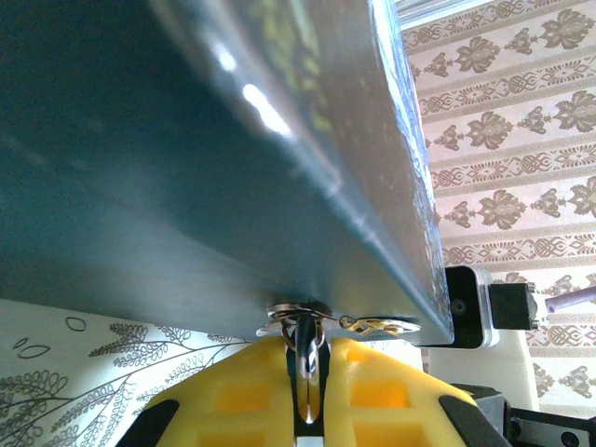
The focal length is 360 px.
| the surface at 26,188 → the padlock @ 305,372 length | 6 centimetres |
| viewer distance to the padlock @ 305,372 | 7 centimetres |
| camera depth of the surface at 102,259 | 6 centimetres |
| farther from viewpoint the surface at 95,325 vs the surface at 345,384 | The surface at 95,325 |
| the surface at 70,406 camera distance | 8 centimetres |
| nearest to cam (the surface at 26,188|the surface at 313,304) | The surface at 26,188 |
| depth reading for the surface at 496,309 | 18 centimetres |
